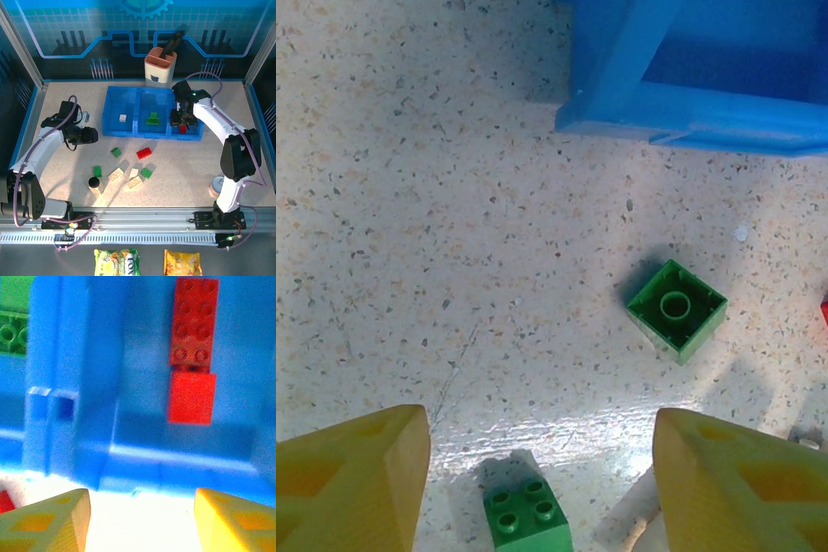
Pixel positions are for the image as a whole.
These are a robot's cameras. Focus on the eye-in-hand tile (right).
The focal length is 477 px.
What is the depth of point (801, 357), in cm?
25.6
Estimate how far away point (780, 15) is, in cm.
22.8
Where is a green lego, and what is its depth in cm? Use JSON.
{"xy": [528, 516], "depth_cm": 20.1}
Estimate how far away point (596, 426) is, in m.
0.229
